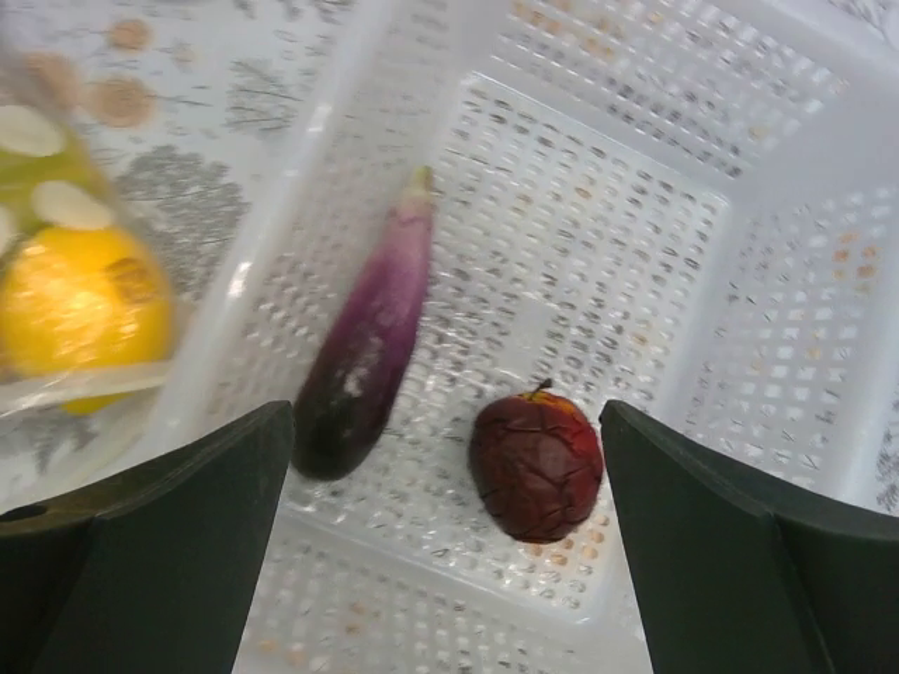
**Question:** In the camera's view, should the gripper head right or left to get from the purple eggplant to the yellow lemon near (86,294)?
**Answer:** Left

**Question:** If a pointer landed on the yellow lemon when it was meant for the dark red fruit near (535,455), which direction would correct it, right or left?
**Answer:** Right

**Question:** The white basket near (669,172) sits toward which compass direction, west or east, if this photo was taken with the camera level and looking south?
**Answer:** West

**Question:** Which way would a fan aimed from the purple eggplant at the dark red fruit near (535,455) push the air, left or right as seen by the camera?
**Answer:** Right

